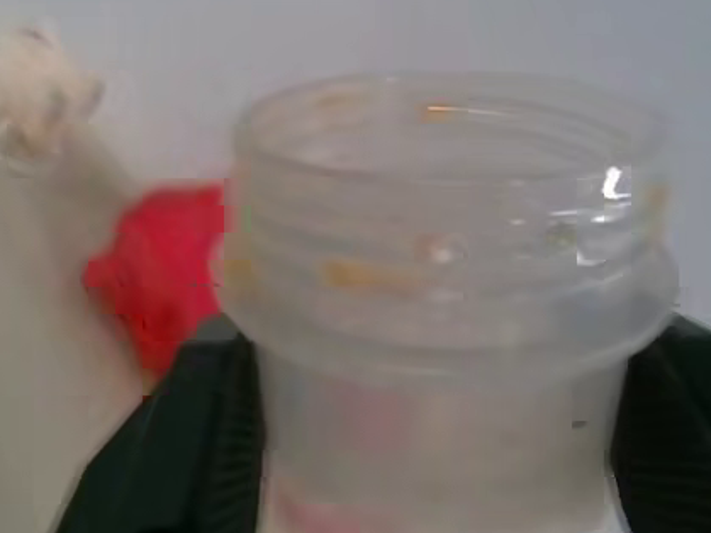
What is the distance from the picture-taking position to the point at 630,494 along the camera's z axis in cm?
7.9

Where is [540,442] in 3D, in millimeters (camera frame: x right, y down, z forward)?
(22, 21, 79)

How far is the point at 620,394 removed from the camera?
81 mm

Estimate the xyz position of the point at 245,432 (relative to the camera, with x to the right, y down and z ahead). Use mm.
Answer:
(-13, 19, 76)

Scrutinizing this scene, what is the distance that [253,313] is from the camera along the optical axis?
8.0 centimetres

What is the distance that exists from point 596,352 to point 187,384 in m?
0.04

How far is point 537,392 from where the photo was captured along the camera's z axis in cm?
7.4

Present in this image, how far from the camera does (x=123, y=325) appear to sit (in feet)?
1.40

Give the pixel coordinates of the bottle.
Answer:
(443, 194)

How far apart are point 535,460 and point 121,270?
0.39 m

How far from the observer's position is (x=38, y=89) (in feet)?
1.58

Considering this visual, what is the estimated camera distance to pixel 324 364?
2.92 inches

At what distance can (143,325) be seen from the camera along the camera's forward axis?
0.42 meters
